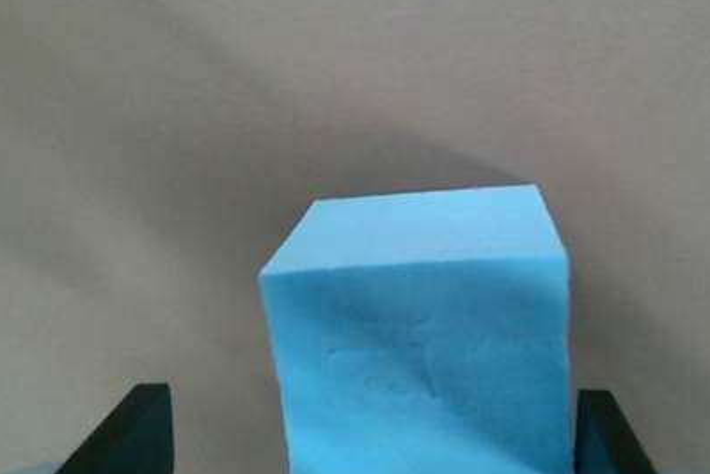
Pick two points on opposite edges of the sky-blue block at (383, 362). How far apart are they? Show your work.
Physical span: about 5.8 cm
Endpoints: (278, 368), (567, 353)
Span in pixels = sqrt((567 - 278)^2 + (368 - 353)^2) = 289 px
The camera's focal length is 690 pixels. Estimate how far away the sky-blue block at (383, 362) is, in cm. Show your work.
Depth = focal length * physical span / span in pixels = 690 * 5.8 / 289 = 13.8 cm
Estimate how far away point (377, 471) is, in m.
0.14
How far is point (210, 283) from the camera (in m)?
0.20
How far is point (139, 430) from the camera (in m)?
0.13
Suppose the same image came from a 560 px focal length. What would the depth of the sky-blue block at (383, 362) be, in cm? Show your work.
Depth = focal length * physical span / span in pixels = 560 * 5.8 / 289 = 11.2 cm
